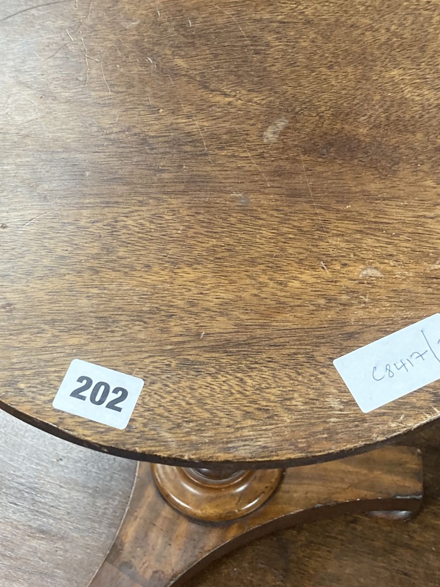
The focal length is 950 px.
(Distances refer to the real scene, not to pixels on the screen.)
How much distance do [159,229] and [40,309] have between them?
0.10 m

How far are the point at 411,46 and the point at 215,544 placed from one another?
1.66 feet

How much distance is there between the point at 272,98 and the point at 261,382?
0.77 feet

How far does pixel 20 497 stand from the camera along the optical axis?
102cm

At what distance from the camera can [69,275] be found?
0.65 meters

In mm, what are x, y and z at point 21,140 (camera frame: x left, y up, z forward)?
(147, 114, 695)

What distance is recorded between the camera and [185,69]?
0.73 m

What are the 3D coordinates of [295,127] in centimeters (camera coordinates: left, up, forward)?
(-6, 12, 70)

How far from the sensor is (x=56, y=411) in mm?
599

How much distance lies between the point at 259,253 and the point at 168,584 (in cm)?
41

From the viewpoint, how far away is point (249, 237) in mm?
656

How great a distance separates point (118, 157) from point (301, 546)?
0.50m

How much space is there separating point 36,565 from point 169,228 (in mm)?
485

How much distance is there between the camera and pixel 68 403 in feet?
1.97

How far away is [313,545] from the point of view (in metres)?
1.00

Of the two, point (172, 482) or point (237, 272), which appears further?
point (172, 482)

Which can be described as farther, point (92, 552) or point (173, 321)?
point (92, 552)

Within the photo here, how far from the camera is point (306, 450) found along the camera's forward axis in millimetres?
586

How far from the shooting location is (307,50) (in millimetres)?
735

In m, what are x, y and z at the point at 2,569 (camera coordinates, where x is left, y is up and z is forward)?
(0.22, -0.28, 0.99)
